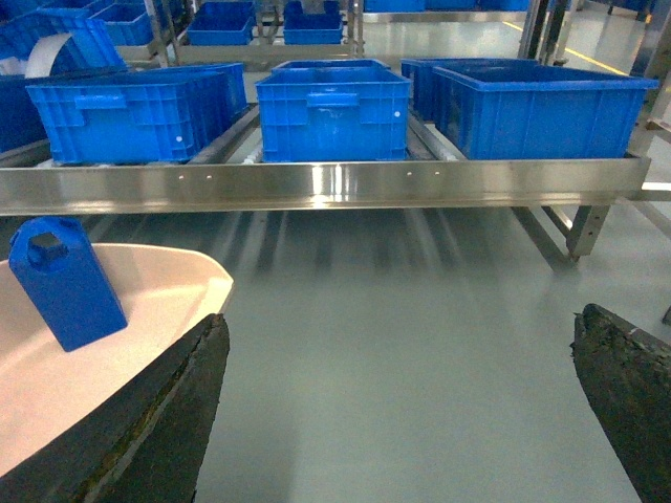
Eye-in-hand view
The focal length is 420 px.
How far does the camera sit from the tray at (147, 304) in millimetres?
Somewhere near 318 millimeters.
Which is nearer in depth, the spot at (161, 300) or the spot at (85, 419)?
The closer one is the spot at (85, 419).
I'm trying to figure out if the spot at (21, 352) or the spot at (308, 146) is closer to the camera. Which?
Should be the spot at (21, 352).
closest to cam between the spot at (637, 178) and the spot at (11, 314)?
Going with the spot at (11, 314).
